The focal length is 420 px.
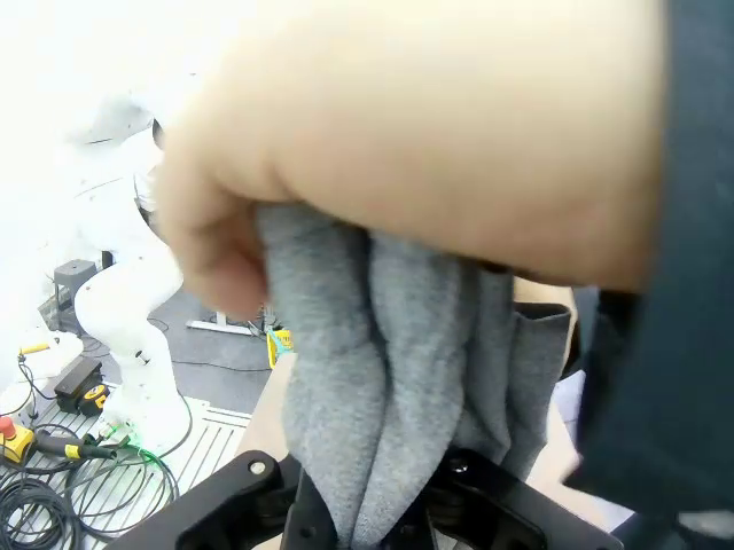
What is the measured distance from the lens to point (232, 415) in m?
0.868

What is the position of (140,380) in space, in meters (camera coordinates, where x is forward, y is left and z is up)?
(0.671, 0.415, -0.173)

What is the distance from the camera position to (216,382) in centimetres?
223.6

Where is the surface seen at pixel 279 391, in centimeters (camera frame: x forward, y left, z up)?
(76.8, 16.8, -20.1)

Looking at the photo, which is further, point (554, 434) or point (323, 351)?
point (554, 434)

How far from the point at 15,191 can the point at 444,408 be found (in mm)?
1080

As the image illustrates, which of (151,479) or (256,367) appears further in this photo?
(256,367)

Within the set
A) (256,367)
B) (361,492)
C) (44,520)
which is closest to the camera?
(361,492)

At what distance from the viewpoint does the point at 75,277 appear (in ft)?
7.382

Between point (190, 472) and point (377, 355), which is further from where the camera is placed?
point (190, 472)

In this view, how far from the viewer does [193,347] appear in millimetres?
2514

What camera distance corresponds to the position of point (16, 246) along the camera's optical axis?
2.389 feet

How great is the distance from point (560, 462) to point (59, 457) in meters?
0.962

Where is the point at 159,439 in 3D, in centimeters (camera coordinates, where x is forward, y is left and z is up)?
(72.1, 41.3, -30.6)

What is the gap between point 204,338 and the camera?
2.633 metres

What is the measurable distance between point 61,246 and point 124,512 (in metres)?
2.746

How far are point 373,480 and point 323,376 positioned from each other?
2.4cm

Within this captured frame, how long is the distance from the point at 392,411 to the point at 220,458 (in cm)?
79.8

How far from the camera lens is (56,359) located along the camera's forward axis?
0.821 metres

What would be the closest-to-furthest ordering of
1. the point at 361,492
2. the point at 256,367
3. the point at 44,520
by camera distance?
the point at 361,492 → the point at 44,520 → the point at 256,367

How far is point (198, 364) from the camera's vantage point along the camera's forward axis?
2.363 meters

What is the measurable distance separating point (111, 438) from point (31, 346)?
0.426m

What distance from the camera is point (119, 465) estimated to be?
25.82 inches
